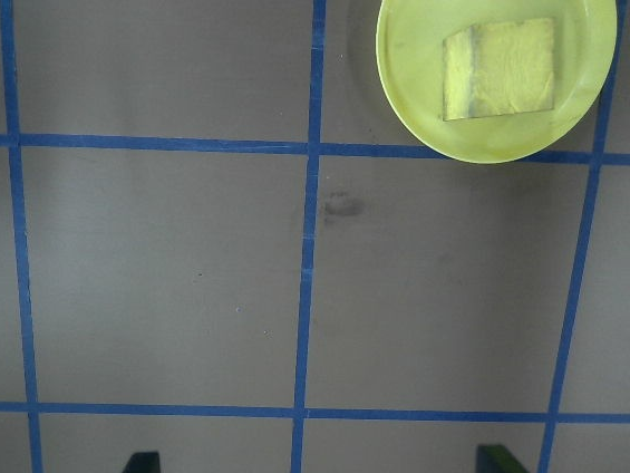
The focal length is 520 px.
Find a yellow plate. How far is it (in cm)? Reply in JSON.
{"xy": [413, 27], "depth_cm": 40.1}
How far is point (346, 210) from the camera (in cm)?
43.6
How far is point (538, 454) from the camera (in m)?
0.494
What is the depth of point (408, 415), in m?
0.481
